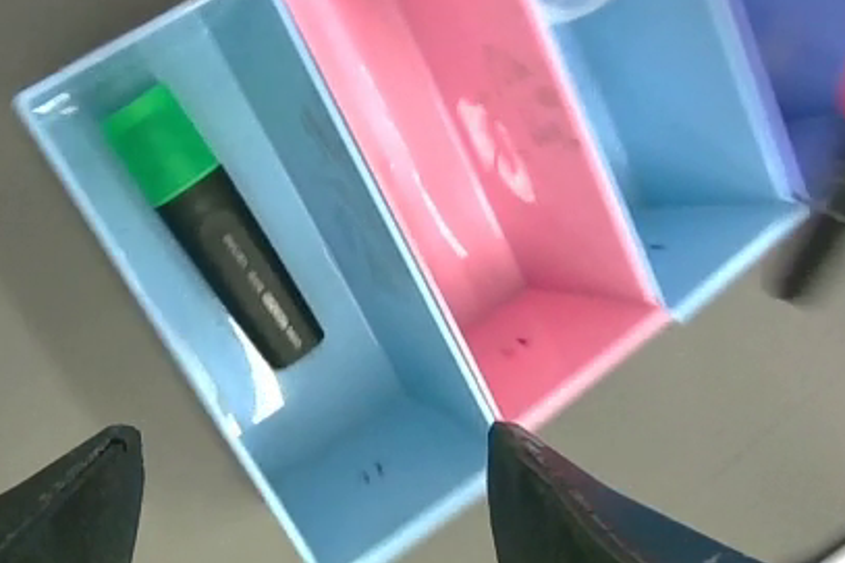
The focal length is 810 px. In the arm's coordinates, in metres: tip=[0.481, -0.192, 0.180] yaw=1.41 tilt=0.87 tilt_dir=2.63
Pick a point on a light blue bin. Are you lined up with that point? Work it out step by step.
Light blue bin: pixel (358, 441)
Where the gripper would land if lowered vertically: (198, 389)
Gap right in the picture ≈ 0.075 m
Gap up in the picture ≈ -0.030 m
Picture right, in the arm's axes = (cos(yaw), sin(yaw)) = (cos(1.41), sin(1.41)) = (0.160, 0.987)
Picture up, in the arm's axes = (-sin(yaw), cos(yaw)) = (-0.987, 0.160)
Move = gap right * picture right + gap up * picture up = 0.075 * (0.160, 0.987) + (-0.030) * (-0.987, 0.160) = (0.042, 0.069) m
Goal = tip + move = (0.481, -0.192) + (0.042, 0.069) = (0.523, -0.123) m
Distance to move = sqrt(0.042^2 + 0.069^2) = 0.081 m
Lined up (within 0.02 m)? 0.081 >= 0.02, so no
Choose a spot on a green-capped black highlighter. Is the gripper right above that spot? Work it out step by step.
Green-capped black highlighter: pixel (150, 131)
Where the gripper would land if lowered vertically: (198, 389)
Gap right in the picture ≈ -0.005 m
Gap up in the picture ≈ 0.078 m
Picture right, in the arm's axes = (cos(yaw), sin(yaw)) = (cos(1.41), sin(1.41)) = (0.160, 0.987)
Picture up, in the arm's axes = (-sin(yaw), cos(yaw)) = (-0.987, 0.160)
Move = gap right * picture right + gap up * picture up = -0.005 * (0.160, 0.987) + 0.078 * (-0.987, 0.160) = (-0.078, 0.008) m
Goal = tip + move = (0.481, -0.192) + (-0.078, 0.008) = (0.403, -0.184) m
Distance to move = sqrt((-0.078)^2 + 0.008^2) = 0.078 m
Lined up (within 0.02 m)? 0.078 >= 0.02, so no
